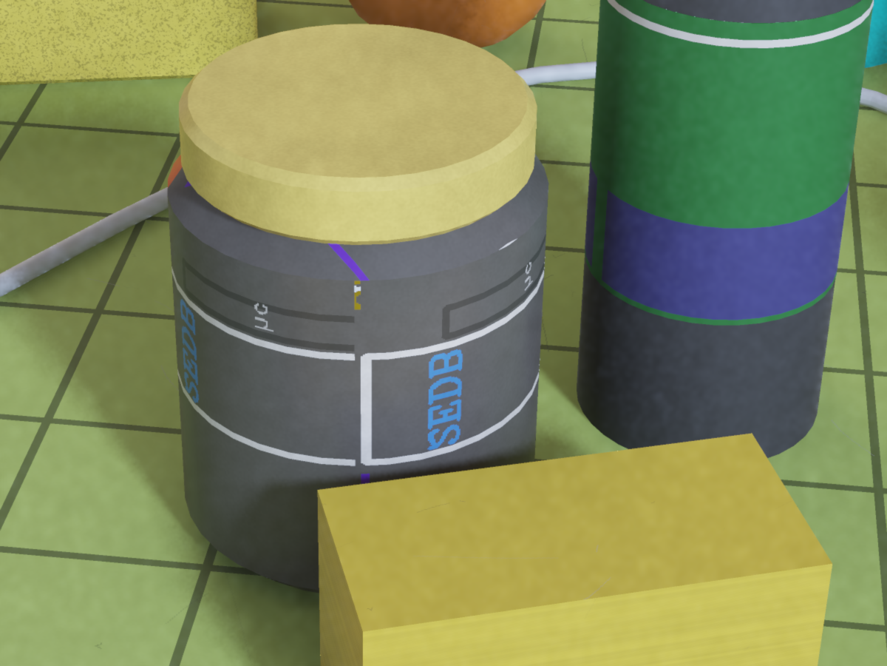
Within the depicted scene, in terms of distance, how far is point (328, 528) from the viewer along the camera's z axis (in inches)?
16.63

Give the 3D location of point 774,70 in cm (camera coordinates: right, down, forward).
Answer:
(7.0, -5.6, 46.2)

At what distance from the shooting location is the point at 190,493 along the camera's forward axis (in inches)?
19.04

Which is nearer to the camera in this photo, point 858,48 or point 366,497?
point 366,497

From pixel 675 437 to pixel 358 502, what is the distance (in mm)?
113

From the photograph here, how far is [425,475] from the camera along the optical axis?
45.3 cm

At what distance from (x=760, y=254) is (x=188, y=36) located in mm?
254

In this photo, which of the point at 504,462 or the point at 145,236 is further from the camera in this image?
the point at 145,236

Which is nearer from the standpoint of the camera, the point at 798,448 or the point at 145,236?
the point at 798,448

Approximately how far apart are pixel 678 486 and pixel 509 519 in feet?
0.118

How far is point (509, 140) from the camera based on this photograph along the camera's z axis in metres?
0.433

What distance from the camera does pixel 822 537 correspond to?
1.626 ft

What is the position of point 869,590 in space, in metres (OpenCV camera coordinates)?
(0.094, 0.057, 0.480)

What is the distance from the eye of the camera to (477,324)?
0.440m

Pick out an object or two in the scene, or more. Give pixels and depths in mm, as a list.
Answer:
- jar (350, 277): 424 mm

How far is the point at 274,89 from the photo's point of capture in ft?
1.472

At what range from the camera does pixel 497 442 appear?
0.462 meters

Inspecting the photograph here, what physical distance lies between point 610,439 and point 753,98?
10.1 centimetres
